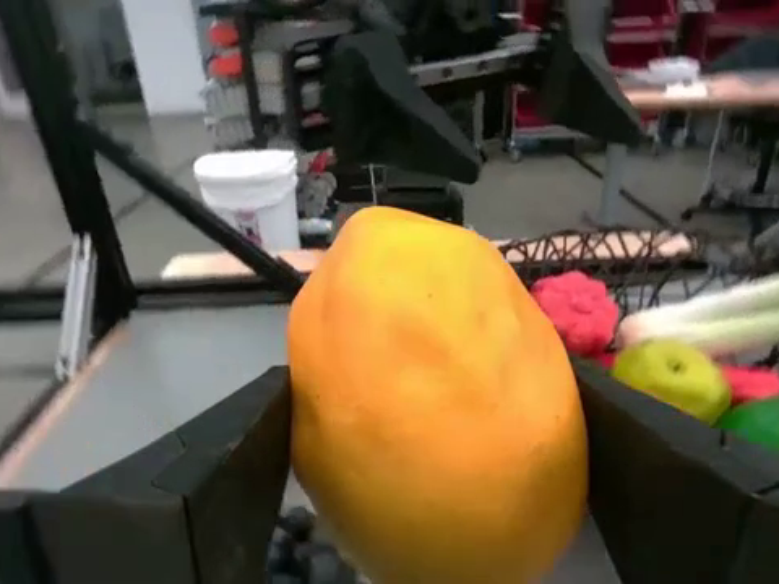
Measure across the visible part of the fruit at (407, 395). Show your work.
True size ≈ 5.1 cm
Endpoints: (294, 395), (578, 395)
Size in the image = 578 - 294 = 284 px
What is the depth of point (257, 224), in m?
2.276
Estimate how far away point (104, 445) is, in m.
0.427
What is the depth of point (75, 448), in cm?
42.6
